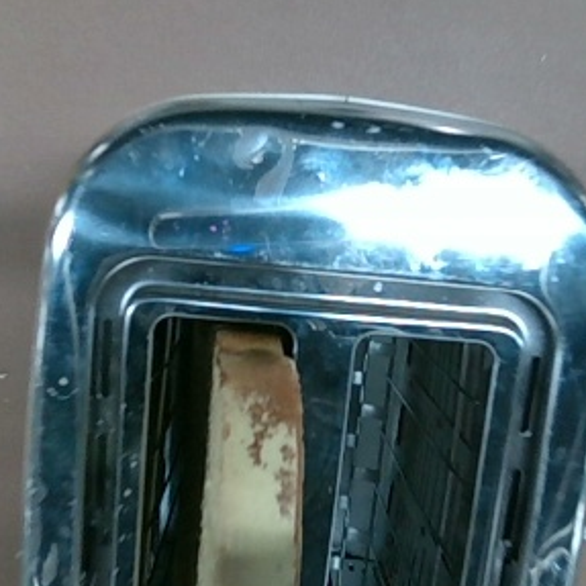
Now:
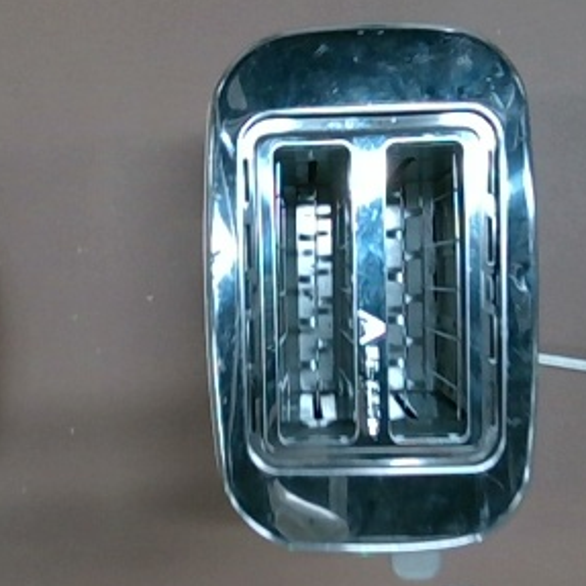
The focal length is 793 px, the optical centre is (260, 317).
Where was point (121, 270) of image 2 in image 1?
out of view
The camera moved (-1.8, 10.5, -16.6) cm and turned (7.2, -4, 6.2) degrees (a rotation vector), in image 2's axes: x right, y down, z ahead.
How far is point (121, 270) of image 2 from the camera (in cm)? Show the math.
In image 1: out of view, so can't triangulate
Depth ≈ 55.6 cm
